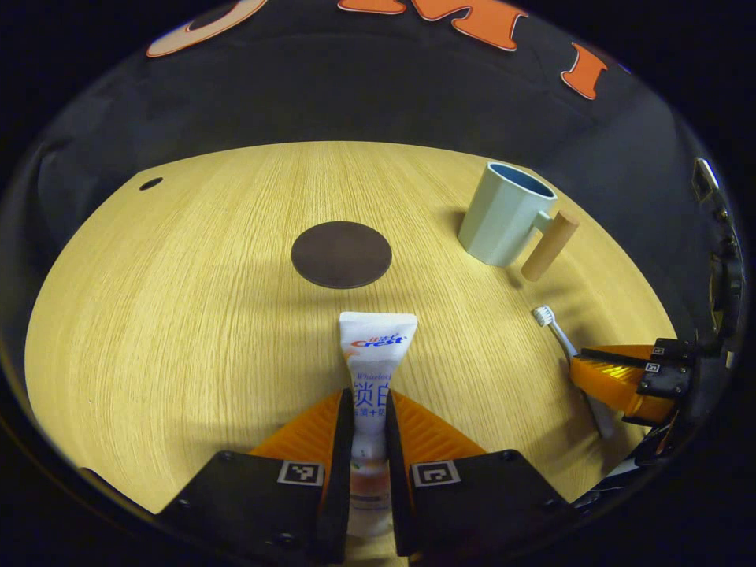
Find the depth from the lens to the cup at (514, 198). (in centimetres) 18.1cm
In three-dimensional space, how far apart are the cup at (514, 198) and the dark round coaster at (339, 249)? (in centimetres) 16.9cm
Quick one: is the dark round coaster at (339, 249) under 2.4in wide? no
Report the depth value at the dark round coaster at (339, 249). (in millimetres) 228mm
